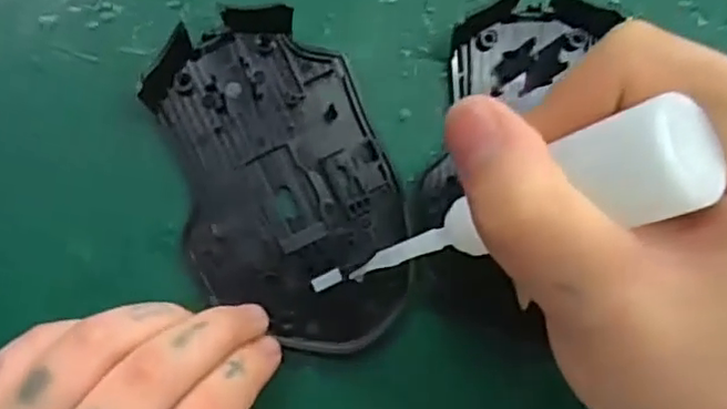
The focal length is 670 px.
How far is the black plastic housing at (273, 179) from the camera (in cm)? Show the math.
Edges: (230, 8), (332, 353)
True span ~ 12.0 cm
Span in the image = sqrt((332 - 230)**2 + (353 - 8)**2) = 360 px
Distance from the camera = focal length * true span / span in the image = 670 * 12.0 / 360 = 22.3 cm
